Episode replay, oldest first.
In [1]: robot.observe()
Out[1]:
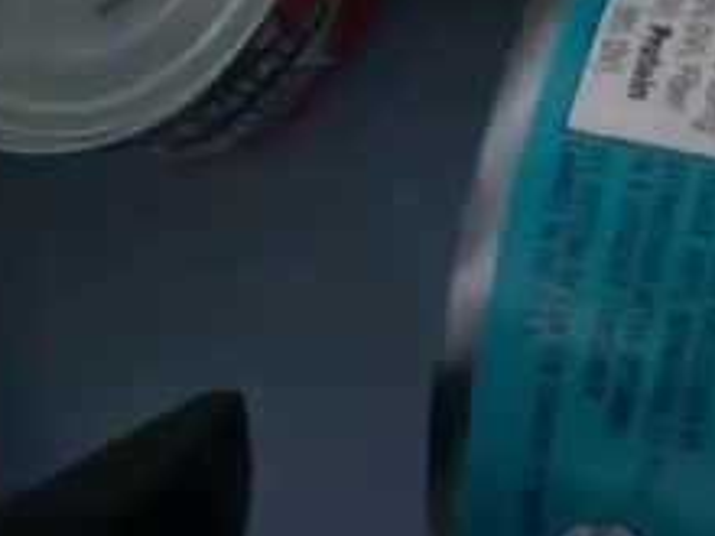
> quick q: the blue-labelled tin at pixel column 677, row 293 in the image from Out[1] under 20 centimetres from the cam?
Yes.
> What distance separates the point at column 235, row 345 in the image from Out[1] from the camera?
I'd say 18.7 centimetres.
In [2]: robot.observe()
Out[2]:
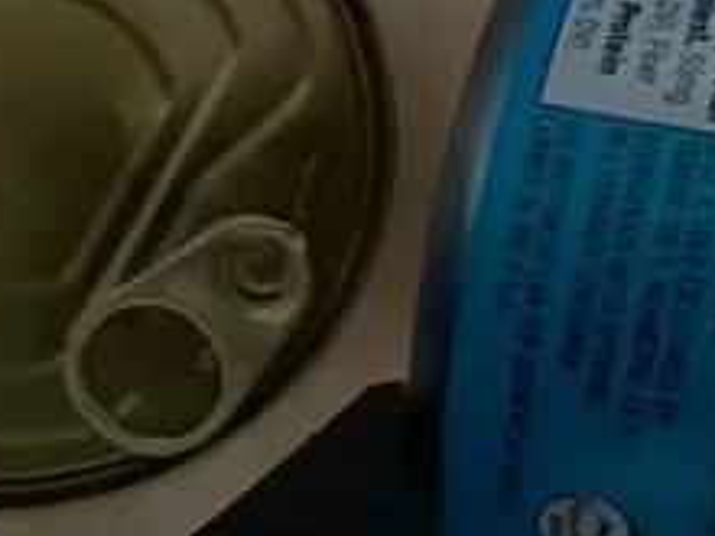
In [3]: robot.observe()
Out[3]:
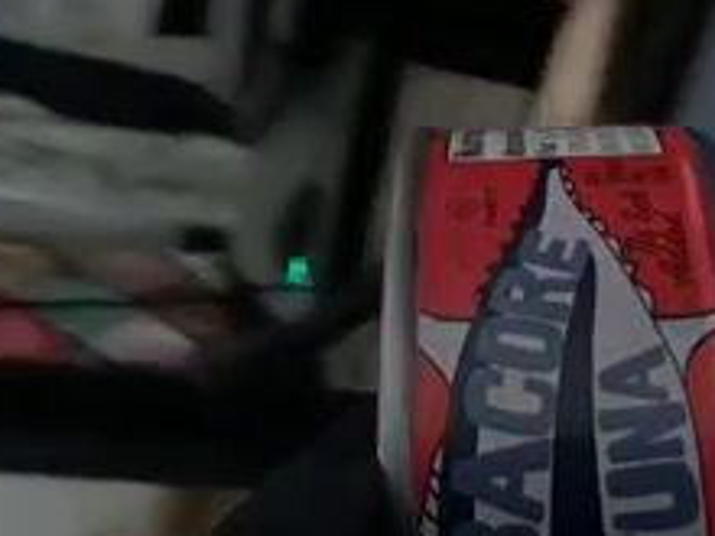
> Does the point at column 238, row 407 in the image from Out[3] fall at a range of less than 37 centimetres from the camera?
No.
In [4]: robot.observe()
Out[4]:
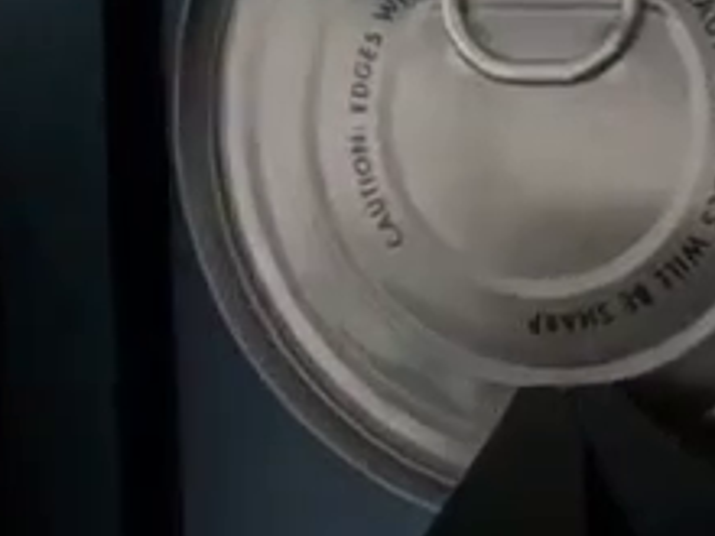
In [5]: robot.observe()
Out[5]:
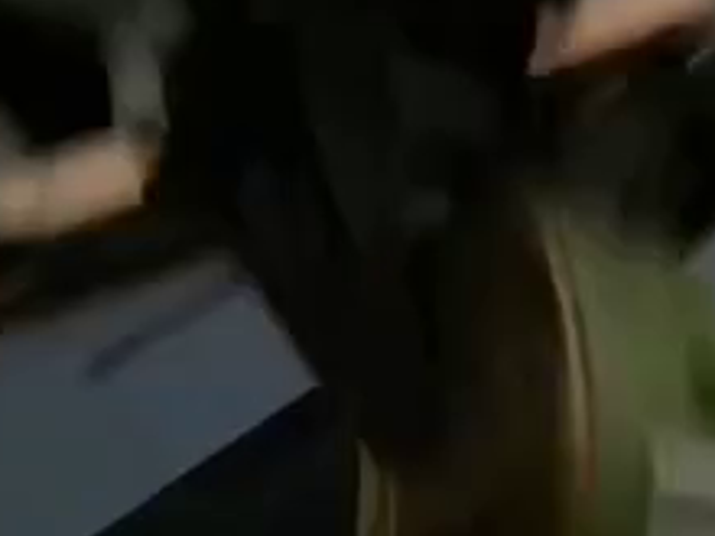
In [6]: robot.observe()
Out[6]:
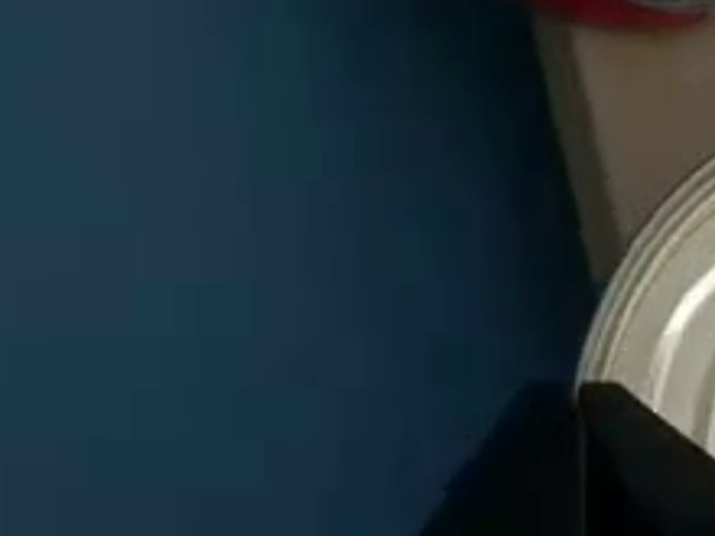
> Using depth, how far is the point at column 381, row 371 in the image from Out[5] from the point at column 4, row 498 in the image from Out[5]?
51.7 centimetres or so.
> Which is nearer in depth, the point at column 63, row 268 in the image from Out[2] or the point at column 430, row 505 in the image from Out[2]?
The point at column 430, row 505 in the image from Out[2] is closer to the camera.
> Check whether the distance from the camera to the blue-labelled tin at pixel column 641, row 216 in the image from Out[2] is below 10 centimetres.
Yes.
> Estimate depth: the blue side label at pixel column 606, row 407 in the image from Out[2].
It's 8.4 centimetres away.
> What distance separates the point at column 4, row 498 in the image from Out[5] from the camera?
62.7 centimetres or so.
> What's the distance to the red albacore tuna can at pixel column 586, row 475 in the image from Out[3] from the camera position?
Close to 7.7 centimetres.
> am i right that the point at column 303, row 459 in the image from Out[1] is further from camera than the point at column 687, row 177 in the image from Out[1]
Yes.
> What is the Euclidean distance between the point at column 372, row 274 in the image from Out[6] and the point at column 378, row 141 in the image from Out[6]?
Looks like 2.4 centimetres.
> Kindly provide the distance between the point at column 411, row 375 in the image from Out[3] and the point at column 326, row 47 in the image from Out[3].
107.8 centimetres or so.
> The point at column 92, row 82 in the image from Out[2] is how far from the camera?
Maybe 12.7 centimetres.
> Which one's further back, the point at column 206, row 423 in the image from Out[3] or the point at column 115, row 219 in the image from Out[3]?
the point at column 115, row 219 in the image from Out[3]
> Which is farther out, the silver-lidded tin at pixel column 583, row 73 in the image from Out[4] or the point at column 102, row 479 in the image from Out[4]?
The point at column 102, row 479 in the image from Out[4].
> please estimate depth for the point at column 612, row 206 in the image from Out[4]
Roughly 10.4 centimetres.
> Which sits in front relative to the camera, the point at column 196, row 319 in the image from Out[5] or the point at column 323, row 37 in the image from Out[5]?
Pretty sure it's the point at column 323, row 37 in the image from Out[5].
